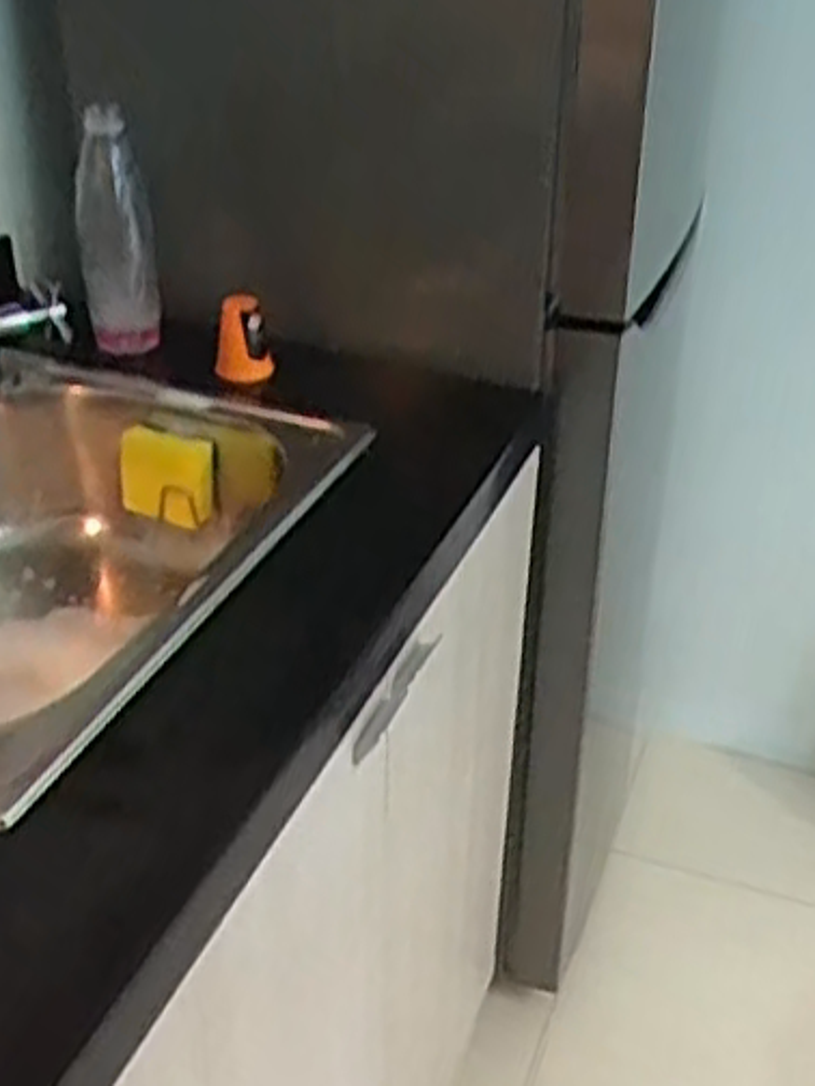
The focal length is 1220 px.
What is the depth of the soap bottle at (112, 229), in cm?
103.7
